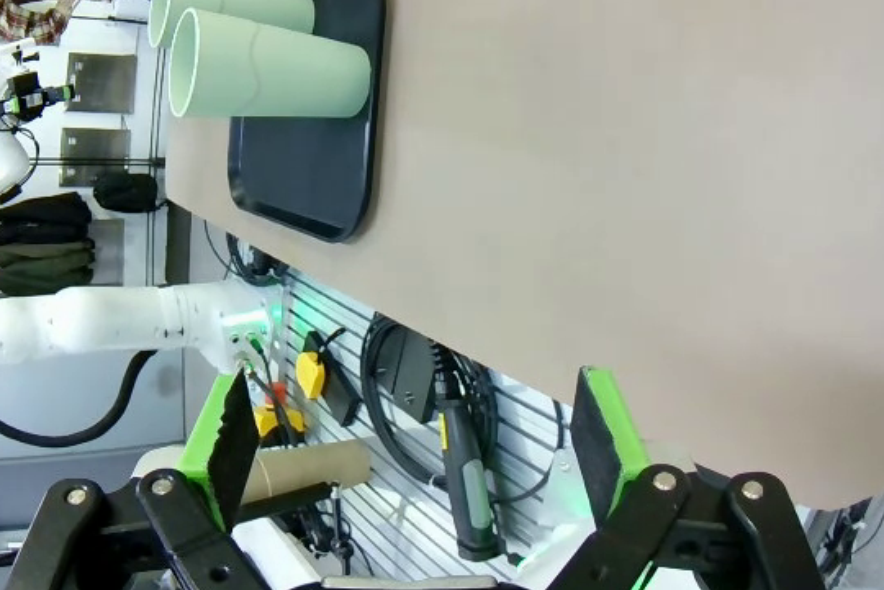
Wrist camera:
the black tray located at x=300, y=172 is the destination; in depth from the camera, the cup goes farther
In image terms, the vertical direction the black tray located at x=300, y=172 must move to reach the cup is up.
